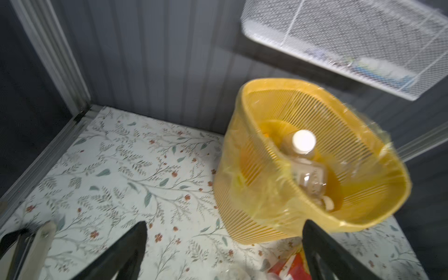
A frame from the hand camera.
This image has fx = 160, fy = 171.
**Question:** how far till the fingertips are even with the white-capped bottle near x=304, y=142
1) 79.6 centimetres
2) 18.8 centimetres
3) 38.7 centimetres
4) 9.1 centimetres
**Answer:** 2

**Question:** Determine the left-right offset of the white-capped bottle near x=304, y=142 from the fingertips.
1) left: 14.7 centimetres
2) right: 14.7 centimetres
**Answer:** 2

